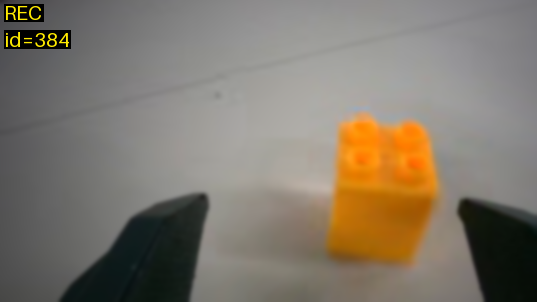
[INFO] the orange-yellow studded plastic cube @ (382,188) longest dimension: 4.9 centimeters
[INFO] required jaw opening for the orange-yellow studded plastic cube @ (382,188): 3.2 centimeters
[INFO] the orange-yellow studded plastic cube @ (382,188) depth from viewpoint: 11.7 centimeters
